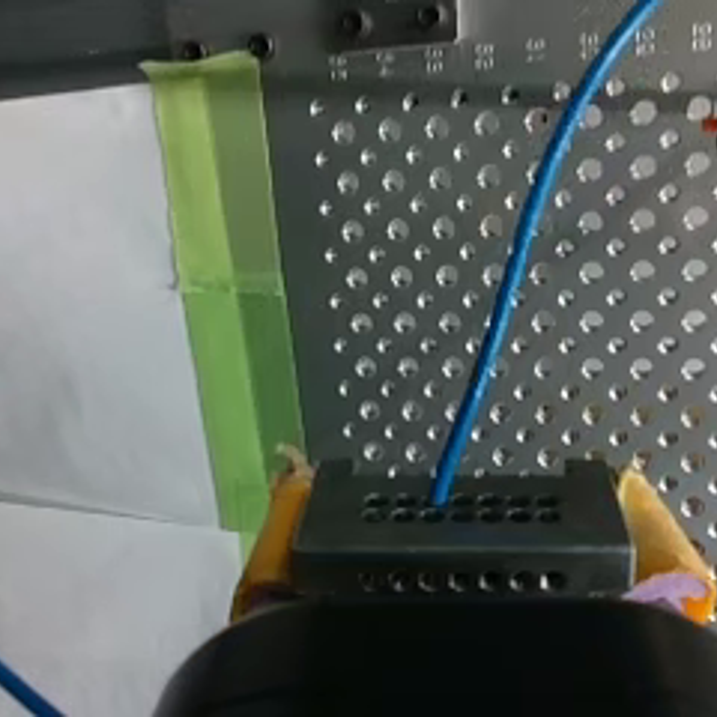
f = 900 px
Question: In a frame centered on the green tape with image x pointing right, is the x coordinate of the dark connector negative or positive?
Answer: Positive

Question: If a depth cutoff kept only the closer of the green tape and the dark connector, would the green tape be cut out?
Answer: Yes

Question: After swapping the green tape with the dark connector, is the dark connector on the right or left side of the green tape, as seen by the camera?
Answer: Left

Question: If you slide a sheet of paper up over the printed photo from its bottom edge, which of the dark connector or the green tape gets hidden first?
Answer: The dark connector

